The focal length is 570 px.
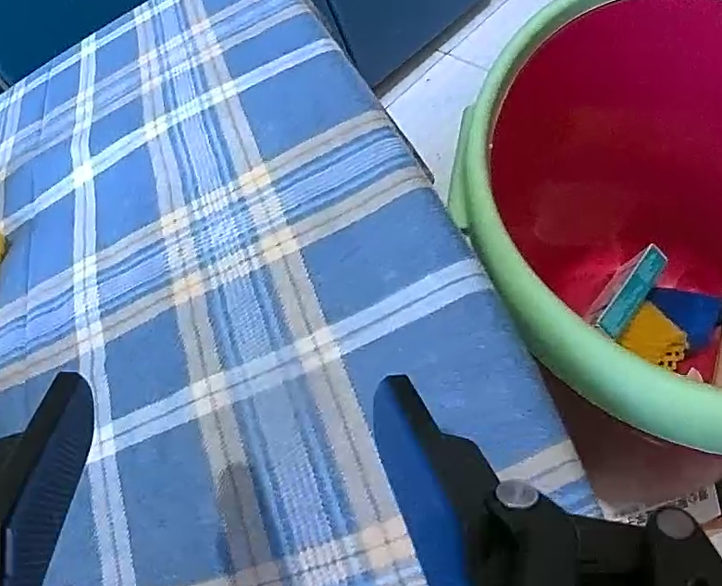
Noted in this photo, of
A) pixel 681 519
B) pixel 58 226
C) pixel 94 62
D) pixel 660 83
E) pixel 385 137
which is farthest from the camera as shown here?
pixel 94 62

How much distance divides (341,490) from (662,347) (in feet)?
0.955

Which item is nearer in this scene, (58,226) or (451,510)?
(451,510)

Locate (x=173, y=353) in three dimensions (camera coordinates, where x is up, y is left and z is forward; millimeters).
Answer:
(-23, 67, 198)

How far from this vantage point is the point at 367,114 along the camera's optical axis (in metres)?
0.232

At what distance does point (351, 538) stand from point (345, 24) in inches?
34.42

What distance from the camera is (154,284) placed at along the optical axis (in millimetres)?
218

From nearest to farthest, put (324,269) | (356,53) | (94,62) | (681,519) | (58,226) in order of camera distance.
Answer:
(681,519) → (324,269) → (58,226) → (94,62) → (356,53)

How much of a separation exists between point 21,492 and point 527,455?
12.5 cm

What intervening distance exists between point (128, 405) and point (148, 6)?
31.5 centimetres

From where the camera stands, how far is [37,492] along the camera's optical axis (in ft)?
0.255

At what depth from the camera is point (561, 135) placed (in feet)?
0.990

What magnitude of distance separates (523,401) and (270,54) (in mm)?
215

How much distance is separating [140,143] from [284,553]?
21.0 centimetres

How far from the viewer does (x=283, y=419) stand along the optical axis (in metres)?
0.175

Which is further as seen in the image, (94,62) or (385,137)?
(94,62)

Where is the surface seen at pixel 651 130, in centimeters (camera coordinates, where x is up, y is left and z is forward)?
(9.5, -18.9, 31.7)

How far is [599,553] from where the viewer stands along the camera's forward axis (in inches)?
3.04

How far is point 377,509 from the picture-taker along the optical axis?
153 mm

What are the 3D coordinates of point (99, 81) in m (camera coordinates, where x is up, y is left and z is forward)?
(0.137, 0.166, 0.320)

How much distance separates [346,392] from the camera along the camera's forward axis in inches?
6.85

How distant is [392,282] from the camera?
189 mm
